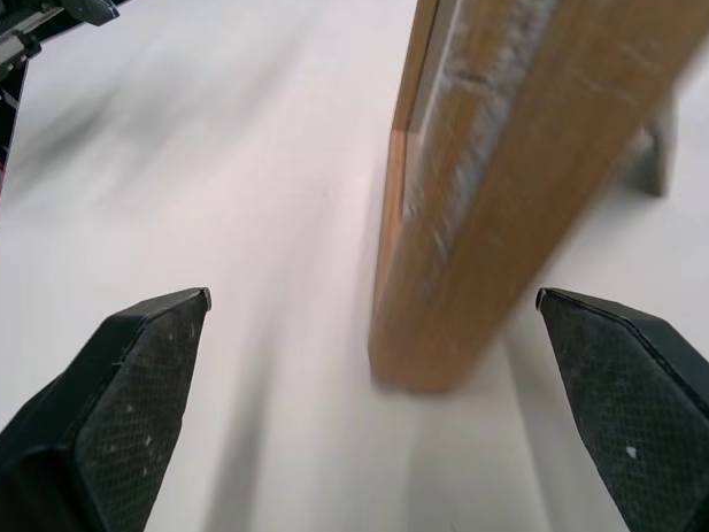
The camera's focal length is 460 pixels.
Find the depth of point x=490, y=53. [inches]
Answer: The camera is 2.5 in from point x=490, y=53.
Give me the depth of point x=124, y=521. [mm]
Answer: About 61 mm.
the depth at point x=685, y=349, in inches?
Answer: Roughly 2.7 in from the viewpoint.
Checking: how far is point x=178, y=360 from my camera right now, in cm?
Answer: 8.3 cm or so.
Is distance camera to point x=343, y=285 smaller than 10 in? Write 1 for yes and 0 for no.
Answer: 1
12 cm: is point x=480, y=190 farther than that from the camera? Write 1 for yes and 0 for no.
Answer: 0
